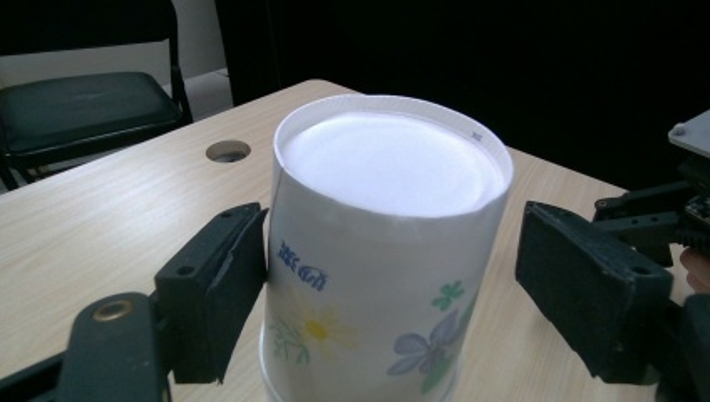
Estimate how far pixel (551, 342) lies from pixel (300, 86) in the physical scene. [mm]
485 millimetres
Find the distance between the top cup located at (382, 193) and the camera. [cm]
7.8 centimetres
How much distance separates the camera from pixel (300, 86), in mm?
578 millimetres
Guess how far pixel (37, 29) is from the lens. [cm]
70.9 centimetres
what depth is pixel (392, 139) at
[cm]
9.5 centimetres
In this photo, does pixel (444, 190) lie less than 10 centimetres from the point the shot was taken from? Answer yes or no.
yes
